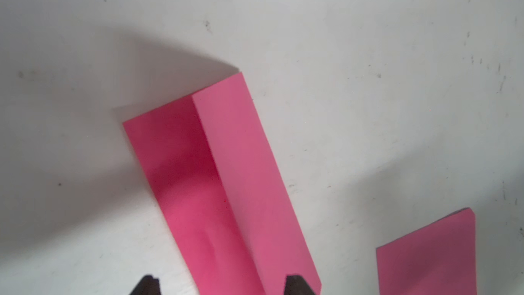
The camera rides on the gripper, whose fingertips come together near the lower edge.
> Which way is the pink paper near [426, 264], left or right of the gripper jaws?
Right, no doubt.
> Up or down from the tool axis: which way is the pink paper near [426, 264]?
Go down.
